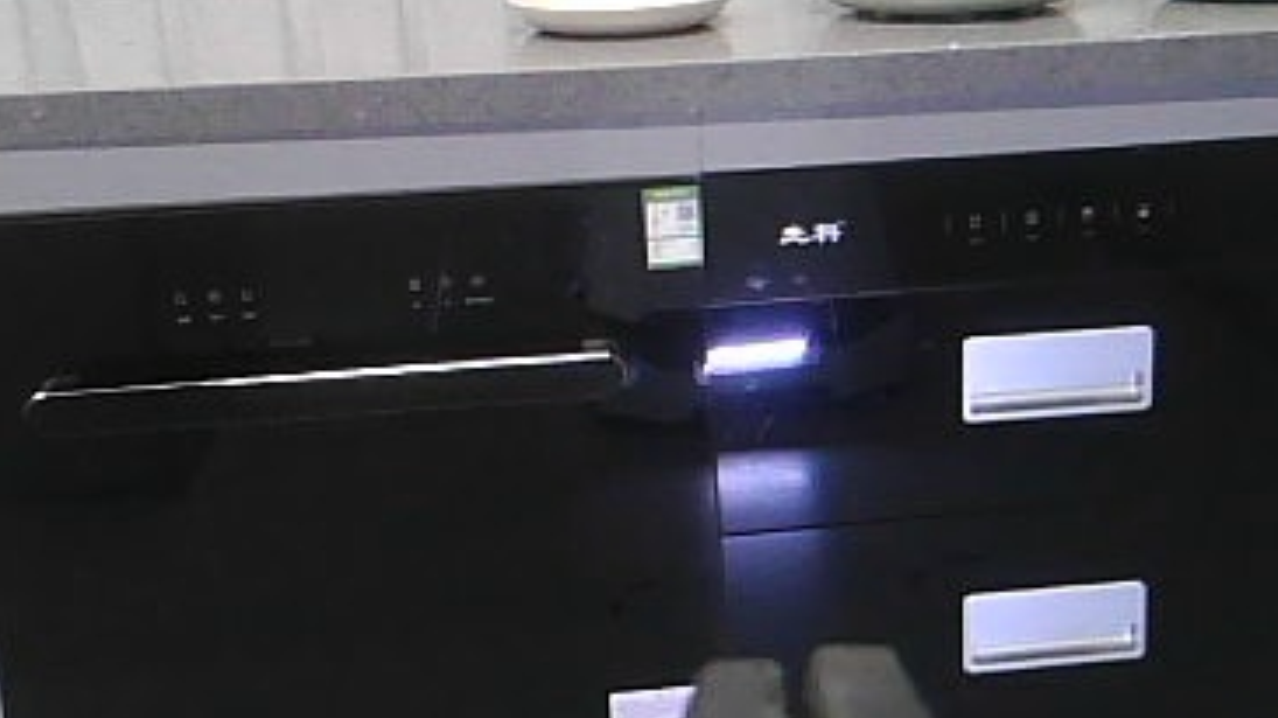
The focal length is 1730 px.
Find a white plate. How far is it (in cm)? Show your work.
Pixel: (575, 15)
Endpoints: (509, 7), (723, 7)
Apparent size = 723 - 509 = 214 px
Physical size ~ 18.0 cm
Distance = focal length * physical size / apparent size = 1730 * 18.0 / 214 = 145.5 cm
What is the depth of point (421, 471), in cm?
140.2
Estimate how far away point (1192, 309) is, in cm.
145.8
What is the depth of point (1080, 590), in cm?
152.7
